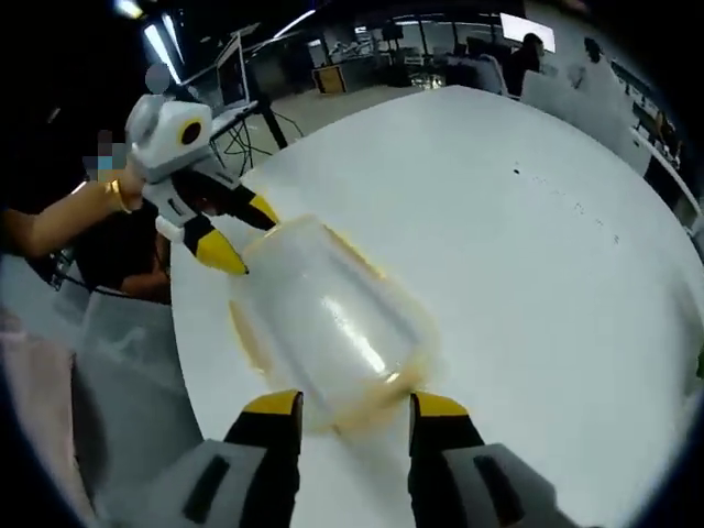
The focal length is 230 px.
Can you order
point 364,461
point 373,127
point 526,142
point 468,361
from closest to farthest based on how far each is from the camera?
1. point 364,461
2. point 468,361
3. point 526,142
4. point 373,127

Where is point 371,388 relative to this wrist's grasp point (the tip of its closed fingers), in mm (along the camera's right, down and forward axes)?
(5, 37, 57)

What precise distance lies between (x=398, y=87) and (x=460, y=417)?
181.96 inches

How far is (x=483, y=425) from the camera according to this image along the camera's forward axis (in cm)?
14.1

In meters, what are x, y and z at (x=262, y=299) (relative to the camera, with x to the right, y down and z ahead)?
(-0.109, 0.022, 0.266)

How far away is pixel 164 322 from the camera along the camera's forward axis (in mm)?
323

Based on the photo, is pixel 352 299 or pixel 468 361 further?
pixel 352 299

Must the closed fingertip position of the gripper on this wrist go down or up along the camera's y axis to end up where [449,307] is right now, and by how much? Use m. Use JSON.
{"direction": "up", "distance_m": 0.031}

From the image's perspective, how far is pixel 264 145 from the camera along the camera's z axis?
2317 millimetres

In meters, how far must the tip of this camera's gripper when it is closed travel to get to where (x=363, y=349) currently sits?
0.08

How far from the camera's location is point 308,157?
1.453 ft

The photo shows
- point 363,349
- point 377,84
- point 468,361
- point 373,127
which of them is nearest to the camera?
point 468,361

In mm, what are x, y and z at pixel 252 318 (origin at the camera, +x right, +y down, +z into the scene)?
(-118, 44, 255)

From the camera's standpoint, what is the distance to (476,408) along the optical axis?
5.95 inches

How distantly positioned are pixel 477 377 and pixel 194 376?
1.055 feet

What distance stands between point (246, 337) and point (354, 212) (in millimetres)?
211

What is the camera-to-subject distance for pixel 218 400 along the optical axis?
0.680 ft

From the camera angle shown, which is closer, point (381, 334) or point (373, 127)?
point (381, 334)

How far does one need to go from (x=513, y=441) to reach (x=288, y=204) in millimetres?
428

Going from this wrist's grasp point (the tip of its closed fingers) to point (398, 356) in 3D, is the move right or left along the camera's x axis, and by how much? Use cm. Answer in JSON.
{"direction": "right", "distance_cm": 3.0}

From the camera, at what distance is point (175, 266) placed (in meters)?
0.38

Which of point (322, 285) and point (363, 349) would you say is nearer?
point (363, 349)

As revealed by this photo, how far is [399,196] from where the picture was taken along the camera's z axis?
303 millimetres

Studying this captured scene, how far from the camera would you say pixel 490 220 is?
0.804 feet

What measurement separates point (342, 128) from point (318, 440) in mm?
637

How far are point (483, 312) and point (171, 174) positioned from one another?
0.33 metres

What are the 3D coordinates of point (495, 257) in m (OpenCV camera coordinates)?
(0.157, -0.026, 0.218)
